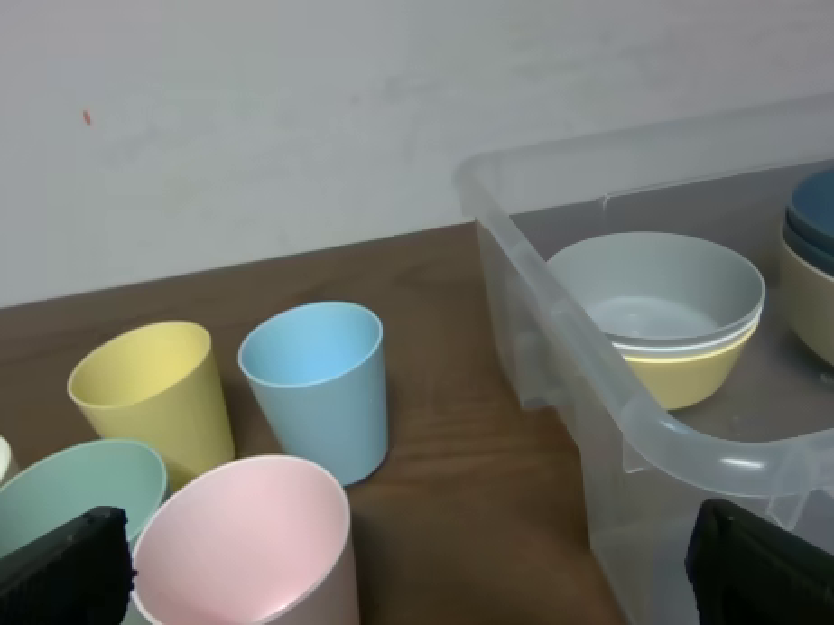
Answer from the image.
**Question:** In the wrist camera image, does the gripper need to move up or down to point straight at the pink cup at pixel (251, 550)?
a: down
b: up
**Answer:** a

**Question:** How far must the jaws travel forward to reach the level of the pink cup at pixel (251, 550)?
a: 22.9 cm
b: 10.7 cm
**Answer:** b

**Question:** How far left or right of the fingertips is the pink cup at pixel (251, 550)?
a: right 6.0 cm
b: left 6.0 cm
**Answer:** b

